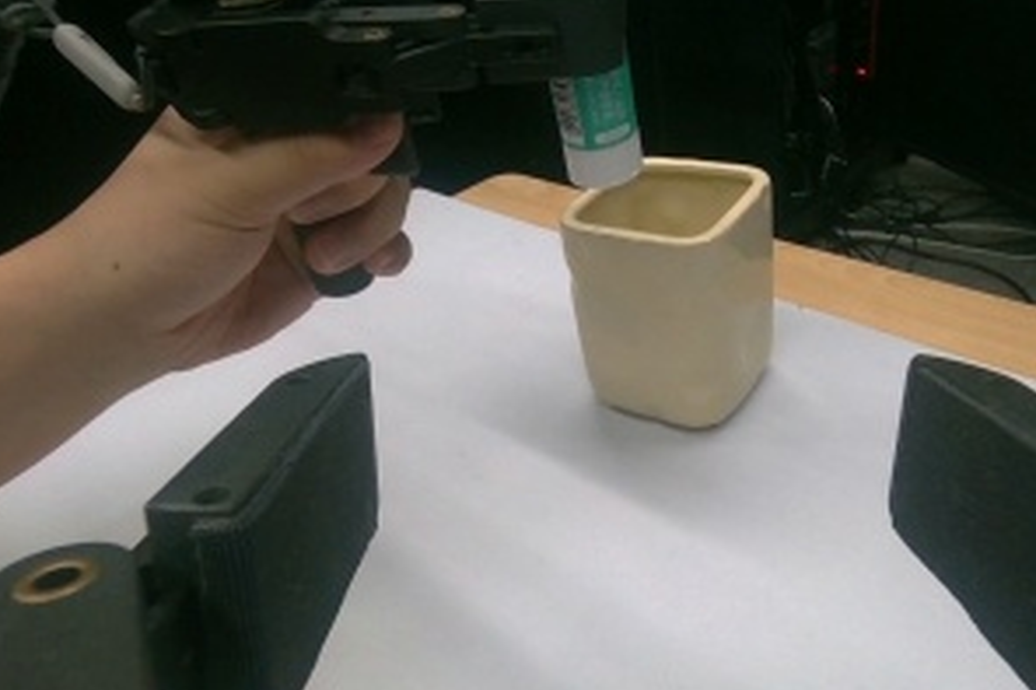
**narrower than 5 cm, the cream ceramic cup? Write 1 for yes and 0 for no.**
0

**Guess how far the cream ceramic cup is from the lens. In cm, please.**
33.3 cm

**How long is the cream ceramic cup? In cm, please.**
13.1 cm

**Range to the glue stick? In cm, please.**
24.1 cm

